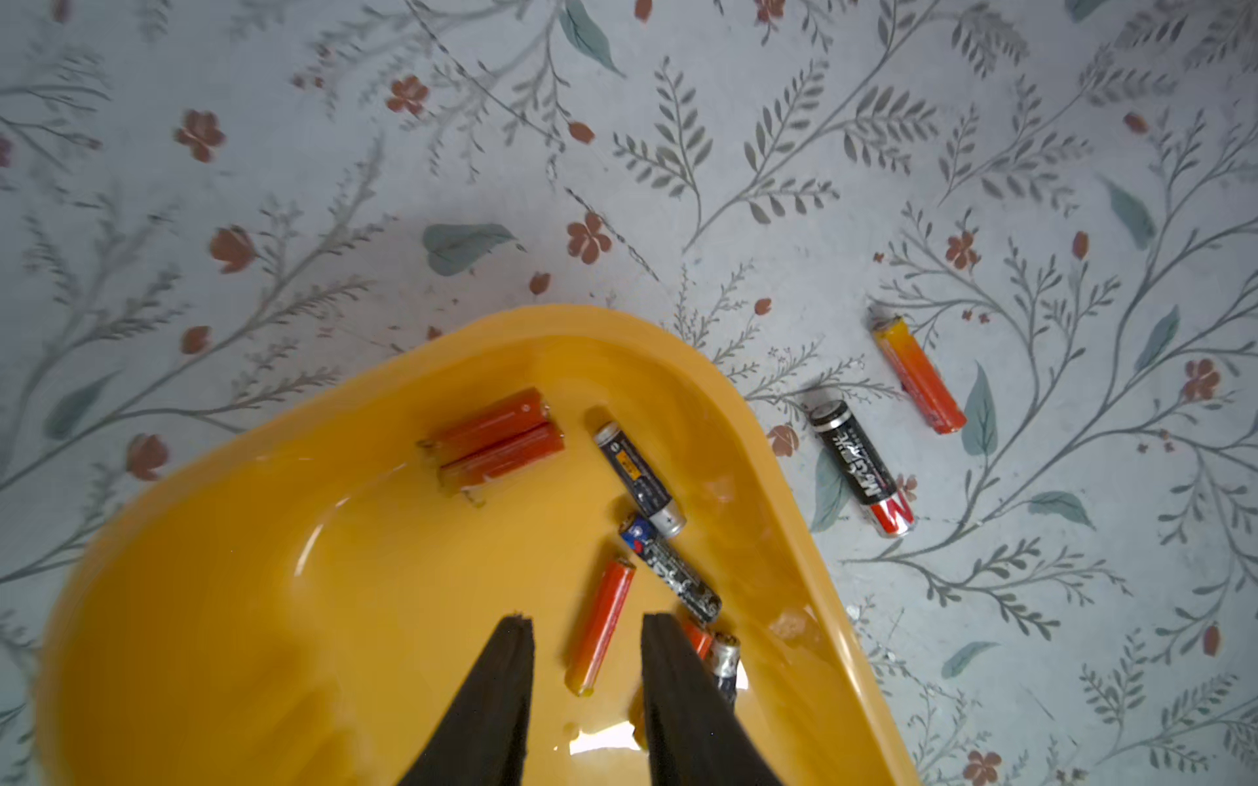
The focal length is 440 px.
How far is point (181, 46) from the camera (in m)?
0.15
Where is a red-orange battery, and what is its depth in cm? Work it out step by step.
Pixel: (539, 443)
Edge pixels: (441, 484), (561, 433)
Size in the image = sqrt((561 - 441)^2 + (484 - 433)^2) = 130 px
Physical size ≈ 4.2 cm
Distance from the camera = focal length * physical size / size in the image = 440 * 4.2 / 130 = 14.2 cm
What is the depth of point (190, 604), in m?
0.11
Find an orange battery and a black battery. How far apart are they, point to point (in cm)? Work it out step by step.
Orange battery: at (924, 386), depth ≈ 15.5 cm
Black battery: at (639, 533), depth ≈ 14.9 cm
Offset in the image plane ≈ 11.2 cm
Depth offset = 15.5 - 14.9 = 0.6 cm
Total distance = sqrt(offset in the image plane^2 + depth offset^2) = sqrt(11.2^2 + 0.6^2) = 11.2 cm
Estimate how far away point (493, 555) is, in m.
0.15
